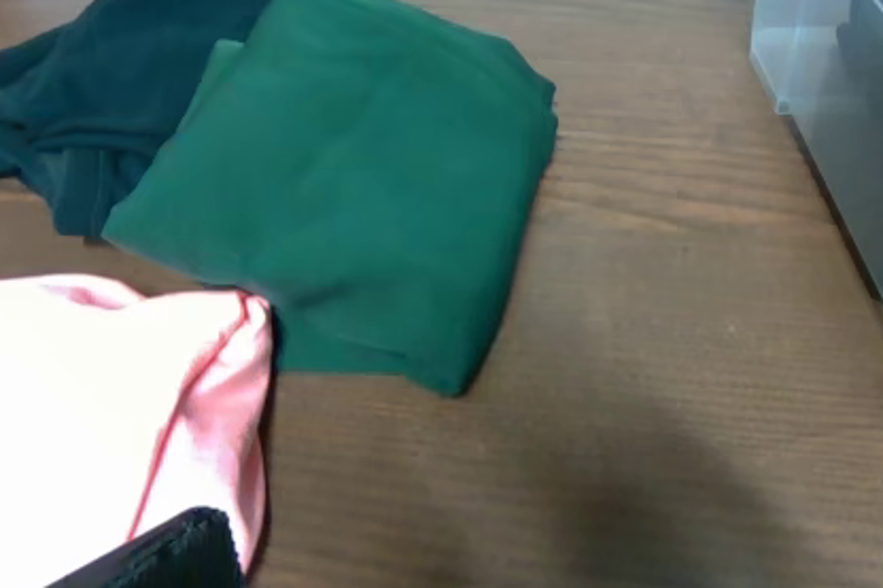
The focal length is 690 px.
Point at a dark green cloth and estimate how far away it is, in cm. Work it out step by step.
Position in the image: (336, 189)
Endpoints: (183, 125), (516, 250)
Size in the image = √((516 - 183)² + (250 - 125)²) = 356 px
Real size ≈ 12.4 cm
Depth = focal length · real size / size in the image = 690 · 12.4 / 356 = 24.0 cm
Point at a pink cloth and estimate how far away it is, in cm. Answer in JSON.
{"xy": [62, 391], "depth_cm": 20.1}
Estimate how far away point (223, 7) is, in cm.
37.4
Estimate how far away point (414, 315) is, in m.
0.24
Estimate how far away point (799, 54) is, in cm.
32.2
